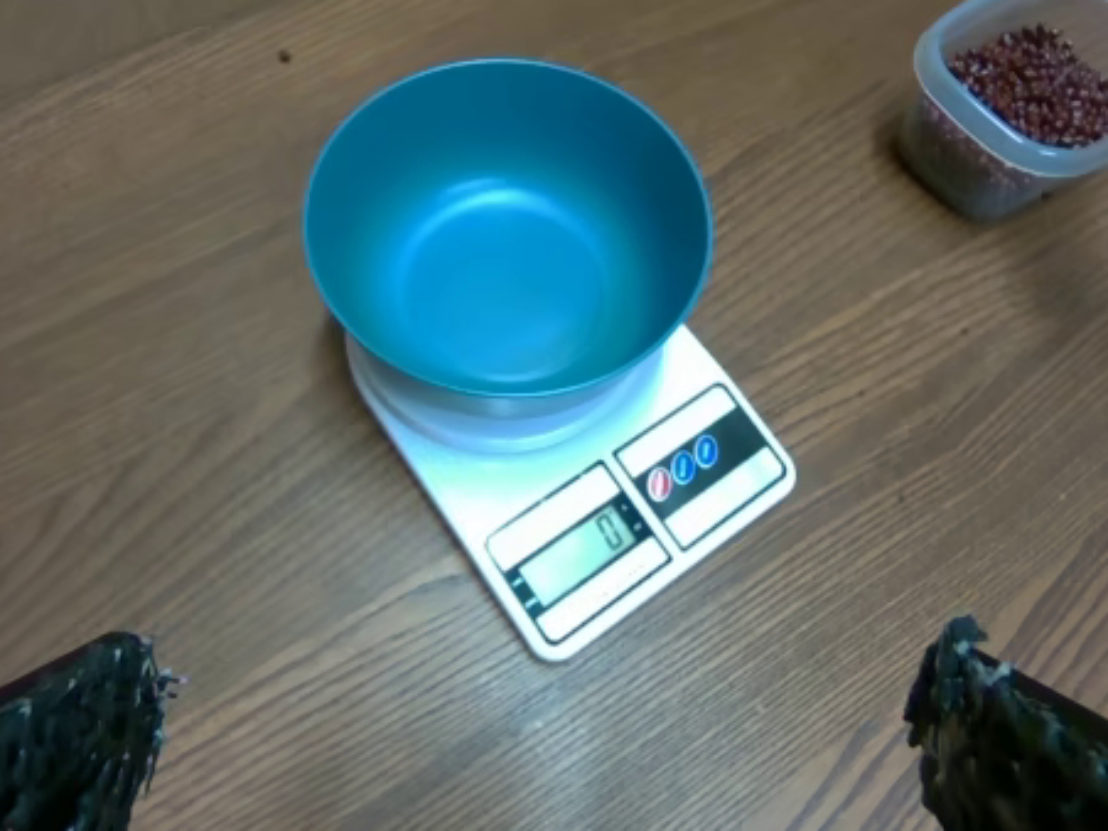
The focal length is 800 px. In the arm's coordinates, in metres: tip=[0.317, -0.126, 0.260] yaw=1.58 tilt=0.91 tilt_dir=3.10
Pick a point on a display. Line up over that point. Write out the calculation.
Display: pixel (590, 544)
Where the gripper would land: (501, 756)
Error right in the image ≈ 0.037 m
Error up in the image ≈ 0.087 m
Image right, in the arm's axes = (cos(yaw), sin(yaw)) = (cos(1.58), sin(1.58)) = (-0.009, 1.000)
Image up, in the arm's axes = (-sin(yaw), cos(yaw)) = (-1.000, -0.009)
Move = error right × image right + error up × image up = 0.037 × (-0.009, 1.000) + 0.087 × (-1.000, -0.009) = (-0.087, 0.036) m
Goal = tip + move = (0.317, -0.126) + (-0.087, 0.036) = (0.230, -0.090) m
Distance to move = √((-0.087)² + 0.036²) = 0.094 m
Lined up already (within 0.02 m)? 0.094 ≥ 0.02, so no
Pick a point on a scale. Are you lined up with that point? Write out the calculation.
Scale: pixel (590, 492)
Where the gripper would land: (501, 756)
Error right in the image ≈ 0.036 m
Error up in the image ≈ 0.110 m
Image right, in the arm's axes = (cos(yaw), sin(yaw)) = (cos(1.58), sin(1.58)) = (-0.009, 1.000)
Image up, in the arm's axes = (-sin(yaw), cos(yaw)) = (-1.000, -0.009)
Move = error right × image right + error up × image up = 0.036 × (-0.009, 1.000) + 0.110 × (-1.000, -0.009) = (-0.110, 0.035) m
Goal = tip + move = (0.317, -0.126) + (-0.110, 0.035) = (0.207, -0.091) m
Distance to move = √((-0.110)² + 0.035²) = 0.115 m
Lined up (within 0.02 m)? 0.115 ≥ 0.02, so no
